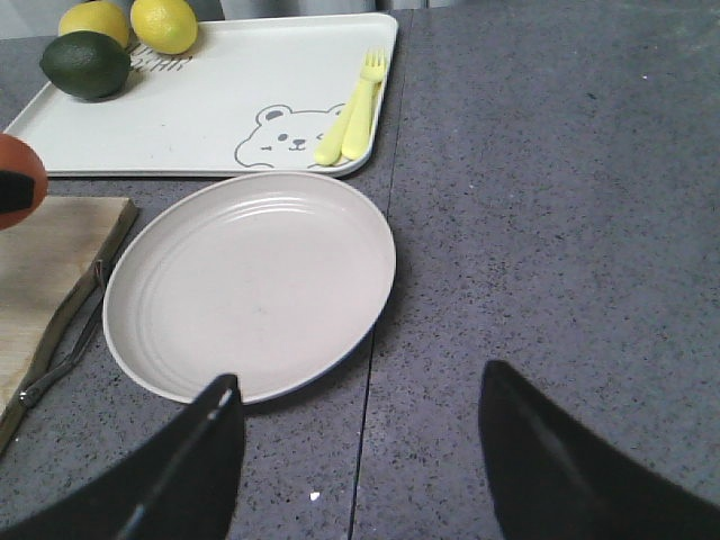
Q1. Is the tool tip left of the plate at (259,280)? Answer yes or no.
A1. no

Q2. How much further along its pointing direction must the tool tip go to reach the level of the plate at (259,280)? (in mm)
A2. 269 millimetres

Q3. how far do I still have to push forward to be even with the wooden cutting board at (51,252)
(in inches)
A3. 12 inches

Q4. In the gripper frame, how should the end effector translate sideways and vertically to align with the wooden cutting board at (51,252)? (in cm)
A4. left by 24 centimetres and down by 8 centimetres

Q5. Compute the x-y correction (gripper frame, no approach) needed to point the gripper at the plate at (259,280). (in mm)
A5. left by 75 millimetres and down by 85 millimetres

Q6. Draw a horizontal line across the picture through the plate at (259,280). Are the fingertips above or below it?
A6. below

